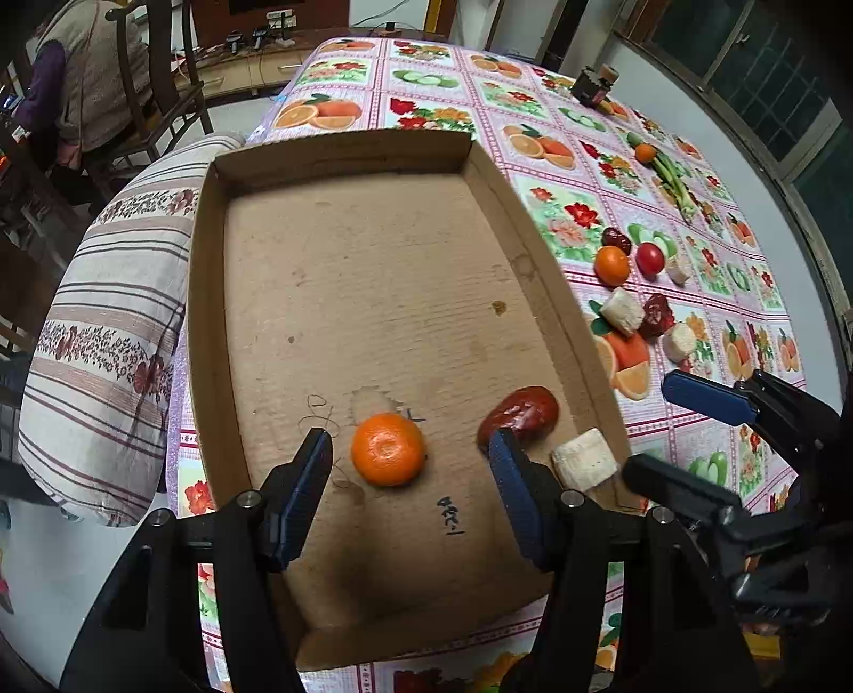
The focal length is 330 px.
Do you know how wide the orange at column 389, row 448 is? Use a full sentence.
The orange at column 389, row 448 is roughly 3.4 centimeters across.

For the cardboard box at column 368, row 273 and the white chunk at column 585, row 460, whose distance to the camera is larger? Use a full sentence.
As for the cardboard box at column 368, row 273 and the white chunk at column 585, row 460, the farther away is the cardboard box.

